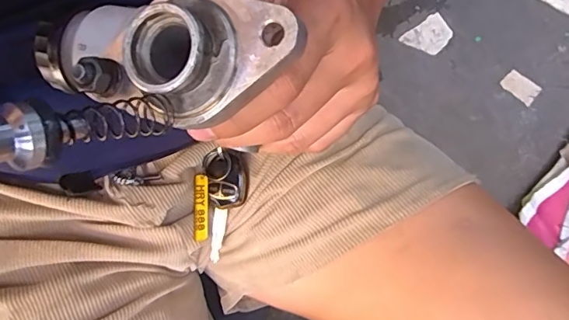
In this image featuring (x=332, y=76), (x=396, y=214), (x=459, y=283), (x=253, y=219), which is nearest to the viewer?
(x=332, y=76)

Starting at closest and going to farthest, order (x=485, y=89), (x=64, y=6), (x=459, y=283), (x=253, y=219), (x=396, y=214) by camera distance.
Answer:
1. (x=64, y=6)
2. (x=459, y=283)
3. (x=396, y=214)
4. (x=253, y=219)
5. (x=485, y=89)

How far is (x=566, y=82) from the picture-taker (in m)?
1.11

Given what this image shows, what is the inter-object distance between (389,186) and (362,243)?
0.05 metres

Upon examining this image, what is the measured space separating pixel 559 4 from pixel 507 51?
21.1cm

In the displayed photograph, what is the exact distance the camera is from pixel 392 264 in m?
0.34

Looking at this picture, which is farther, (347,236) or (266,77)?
(347,236)

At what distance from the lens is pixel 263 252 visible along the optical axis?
0.39 m

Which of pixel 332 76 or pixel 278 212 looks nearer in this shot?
pixel 332 76

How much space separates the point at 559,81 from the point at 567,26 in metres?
0.16

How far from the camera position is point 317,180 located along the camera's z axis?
37.5 centimetres

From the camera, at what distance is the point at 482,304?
1.005 feet

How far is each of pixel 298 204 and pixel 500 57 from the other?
965 millimetres

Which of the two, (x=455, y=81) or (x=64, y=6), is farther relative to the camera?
(x=455, y=81)

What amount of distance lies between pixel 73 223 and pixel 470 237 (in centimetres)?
29.2

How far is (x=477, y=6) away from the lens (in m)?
1.21

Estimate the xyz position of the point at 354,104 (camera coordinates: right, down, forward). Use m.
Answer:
(0.036, -0.028, 0.245)

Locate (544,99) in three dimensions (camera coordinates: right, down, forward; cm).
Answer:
(58.9, -13.8, 108.9)

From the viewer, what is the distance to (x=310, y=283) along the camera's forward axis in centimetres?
36.9

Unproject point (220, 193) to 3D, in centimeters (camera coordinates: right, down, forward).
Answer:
(-5.1, 2.6, 38.2)

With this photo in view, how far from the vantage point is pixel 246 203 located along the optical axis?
386mm

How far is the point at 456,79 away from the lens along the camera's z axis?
1.13 metres

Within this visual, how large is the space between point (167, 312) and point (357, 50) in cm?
28.0
